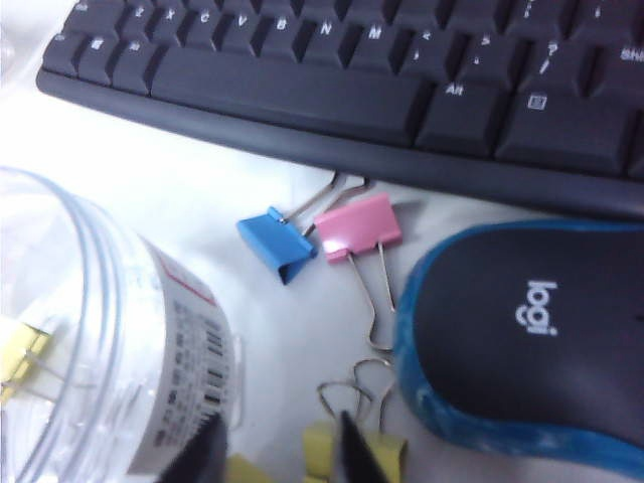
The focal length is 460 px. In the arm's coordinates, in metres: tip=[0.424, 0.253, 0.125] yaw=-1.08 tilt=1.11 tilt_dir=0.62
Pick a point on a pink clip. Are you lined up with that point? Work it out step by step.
Pink clip: pixel (354, 228)
Going straight down, the gripper lands at: (324, 439)
Offset right in the picture ≈ 0.009 m
Offset up in the picture ≈ 0.062 m
Picture right, in the arm's axes = (cos(yaw), sin(yaw)) = (cos(-1.08), sin(-1.08)) = (0.471, -0.882)
Picture up, in the arm's axes = (-sin(yaw), cos(yaw)) = (0.882, 0.471)
Move = offset right × picture right + offset up × picture up = 0.009 × (0.471, -0.882) + 0.062 × (0.882, 0.471) = (0.059, 0.021) m
Goal = tip + move = (0.424, 0.253) + (0.059, 0.021) = (0.483, 0.274) m
Length of the move = √(0.059² + 0.021²) = 0.063 m
Lined up (within 0.02 m)? 0.063 ≥ 0.02, so no
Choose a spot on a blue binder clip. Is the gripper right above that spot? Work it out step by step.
Blue binder clip: pixel (272, 233)
Going straight down, the gripper lands at: (324, 439)
Offset right in the picture ≈ -0.019 m
Offset up in the picture ≈ 0.064 m
Picture right, in the arm's axes = (cos(yaw), sin(yaw)) = (cos(-1.08), sin(-1.08)) = (0.471, -0.882)
Picture up, in the arm's axes = (-sin(yaw), cos(yaw)) = (0.882, 0.471)
Move = offset right × picture right + offset up × picture up = -0.019 × (0.471, -0.882) + 0.064 × (0.882, 0.471) = (0.047, 0.047) m
Goal = tip + move = (0.424, 0.253) + (0.047, 0.047) = (0.471, 0.300) m
Length of the move = √(0.047² + 0.047²) = 0.066 m
Lined up (within 0.02 m)? 0.066 ≥ 0.02, so no
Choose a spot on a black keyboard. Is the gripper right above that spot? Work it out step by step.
Black keyboard: pixel (493, 100)
Going straight down, the gripper lands at: (324, 439)
Offset right in the picture ≈ 0.057 m
Offset up in the picture ≈ 0.089 m
Picture right, in the arm's axes = (cos(yaw), sin(yaw)) = (cos(-1.08), sin(-1.08)) = (0.471, -0.882)
Picture up, in the arm's axes = (-sin(yaw), cos(yaw)) = (0.882, 0.471)
Move = offset right × picture right + offset up × picture up = 0.057 × (0.471, -0.882) + 0.089 × (0.882, 0.471) = (0.105, -0.008) m
Goal = tip + move = (0.424, 0.253) + (0.105, -0.008) = (0.529, 0.245) m
Length of the move = √(0.105² + (-0.008)²) = 0.105 m
Lined up (within 0.02 m)? 0.105 ≥ 0.02, so no
